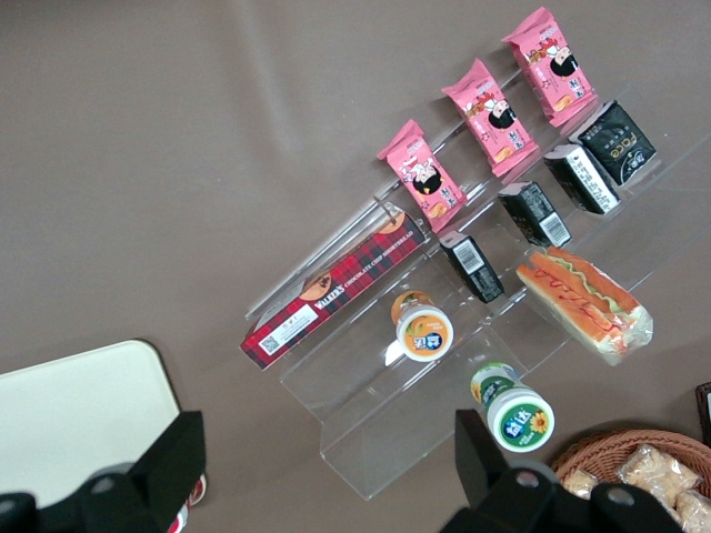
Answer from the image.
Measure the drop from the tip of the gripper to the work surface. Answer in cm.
42.8 centimeters

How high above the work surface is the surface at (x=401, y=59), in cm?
0.0 centimeters

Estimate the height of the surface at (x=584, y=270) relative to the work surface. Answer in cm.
20.1 centimeters

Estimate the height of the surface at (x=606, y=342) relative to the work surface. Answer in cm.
24.8 centimeters

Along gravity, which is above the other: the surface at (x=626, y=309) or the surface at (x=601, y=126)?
the surface at (x=626, y=309)

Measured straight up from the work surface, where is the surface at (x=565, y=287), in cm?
19.9 centimeters

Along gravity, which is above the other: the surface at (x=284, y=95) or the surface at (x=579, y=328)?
the surface at (x=579, y=328)

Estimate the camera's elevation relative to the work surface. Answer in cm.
57.1 centimeters

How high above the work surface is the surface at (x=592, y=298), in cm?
22.3 centimeters

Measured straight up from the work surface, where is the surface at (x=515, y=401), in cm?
22.7 centimeters

